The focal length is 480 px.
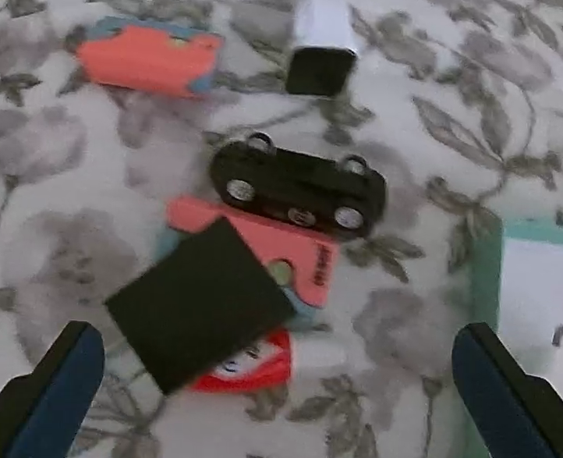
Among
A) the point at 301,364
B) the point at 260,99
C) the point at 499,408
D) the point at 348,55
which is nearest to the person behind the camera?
the point at 499,408

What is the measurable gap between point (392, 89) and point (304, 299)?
0.13 metres

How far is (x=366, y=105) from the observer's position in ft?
0.79

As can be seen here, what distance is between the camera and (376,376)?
0.19 m

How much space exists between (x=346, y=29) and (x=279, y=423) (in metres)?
0.17

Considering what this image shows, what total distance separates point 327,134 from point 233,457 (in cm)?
15.3

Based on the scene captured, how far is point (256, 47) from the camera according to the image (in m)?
0.25

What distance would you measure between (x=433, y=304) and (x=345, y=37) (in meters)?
0.12

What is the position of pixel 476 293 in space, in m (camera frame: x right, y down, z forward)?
(0.088, 0.030, 0.203)

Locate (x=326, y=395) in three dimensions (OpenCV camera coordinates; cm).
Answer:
(1.8, 6.8, 18.5)

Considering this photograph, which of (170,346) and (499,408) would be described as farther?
(170,346)

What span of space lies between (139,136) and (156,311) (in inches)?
4.12

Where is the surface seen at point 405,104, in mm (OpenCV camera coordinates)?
(66, -65, 243)

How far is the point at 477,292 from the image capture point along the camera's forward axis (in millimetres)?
201

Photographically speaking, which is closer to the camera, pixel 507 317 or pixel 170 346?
pixel 170 346

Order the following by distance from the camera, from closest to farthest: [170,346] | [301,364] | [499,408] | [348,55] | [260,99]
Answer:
[499,408] < [170,346] < [301,364] < [348,55] < [260,99]

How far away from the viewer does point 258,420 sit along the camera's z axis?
0.586ft

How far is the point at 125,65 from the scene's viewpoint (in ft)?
0.70

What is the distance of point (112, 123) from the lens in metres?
0.22

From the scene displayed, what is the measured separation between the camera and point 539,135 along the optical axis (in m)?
0.25

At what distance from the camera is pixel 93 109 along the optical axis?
0.22 m

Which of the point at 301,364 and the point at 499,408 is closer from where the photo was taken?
the point at 499,408

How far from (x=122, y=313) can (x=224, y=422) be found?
0.213ft
